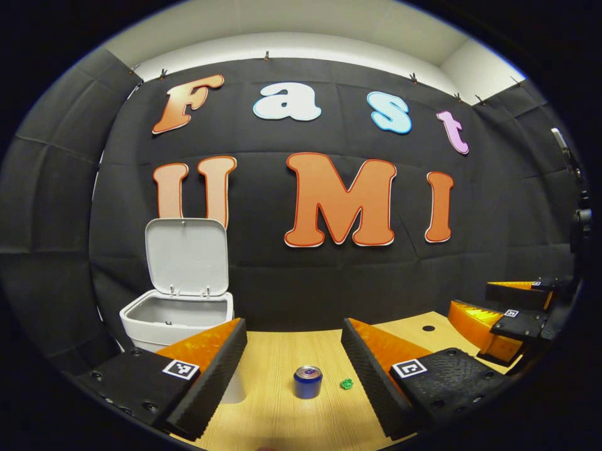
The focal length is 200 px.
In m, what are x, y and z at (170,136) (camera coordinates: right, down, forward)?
(-0.487, -0.391, 0.572)

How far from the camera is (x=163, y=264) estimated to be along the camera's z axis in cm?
39.5

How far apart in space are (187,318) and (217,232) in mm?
287

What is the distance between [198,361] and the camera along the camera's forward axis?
0.069 meters

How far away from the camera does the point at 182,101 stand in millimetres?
572

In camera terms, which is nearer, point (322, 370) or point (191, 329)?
point (191, 329)

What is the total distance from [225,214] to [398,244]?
600mm

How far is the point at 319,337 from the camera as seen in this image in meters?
0.659

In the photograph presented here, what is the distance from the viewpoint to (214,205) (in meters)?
0.579

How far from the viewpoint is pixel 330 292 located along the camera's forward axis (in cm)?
65.4

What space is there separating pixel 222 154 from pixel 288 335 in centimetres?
78.9

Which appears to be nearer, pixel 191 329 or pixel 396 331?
pixel 191 329

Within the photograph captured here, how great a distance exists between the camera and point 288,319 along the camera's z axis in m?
0.657

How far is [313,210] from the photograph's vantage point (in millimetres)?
603

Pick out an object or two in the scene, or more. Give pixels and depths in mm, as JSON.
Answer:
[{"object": "desk", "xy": [279, 357], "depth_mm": 533}]

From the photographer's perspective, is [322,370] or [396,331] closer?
[322,370]

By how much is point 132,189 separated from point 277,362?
2.891 ft

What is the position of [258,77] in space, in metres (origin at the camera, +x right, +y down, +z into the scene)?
(-0.161, -0.685, 0.591)
